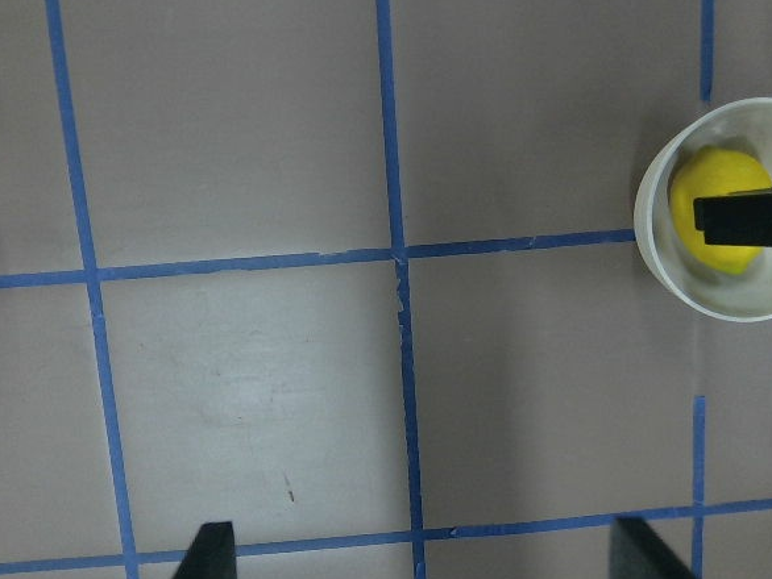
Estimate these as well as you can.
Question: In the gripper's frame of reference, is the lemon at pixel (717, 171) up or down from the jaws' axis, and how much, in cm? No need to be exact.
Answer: up by 13 centimetres

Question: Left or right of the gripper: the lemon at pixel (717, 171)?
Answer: right

